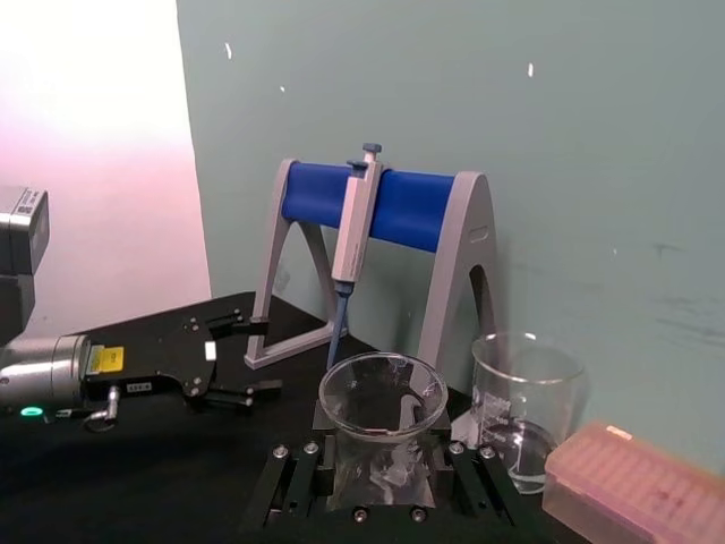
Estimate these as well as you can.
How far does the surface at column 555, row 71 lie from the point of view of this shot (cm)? 38.3 centimetres
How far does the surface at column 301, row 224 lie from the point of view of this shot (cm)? 61.1 centimetres
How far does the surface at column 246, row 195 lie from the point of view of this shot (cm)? 87.6 centimetres
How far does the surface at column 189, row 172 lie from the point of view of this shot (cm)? 102.6 centimetres
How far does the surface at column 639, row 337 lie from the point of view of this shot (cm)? 37.8 centimetres
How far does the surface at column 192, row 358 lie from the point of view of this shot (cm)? 36.5 centimetres
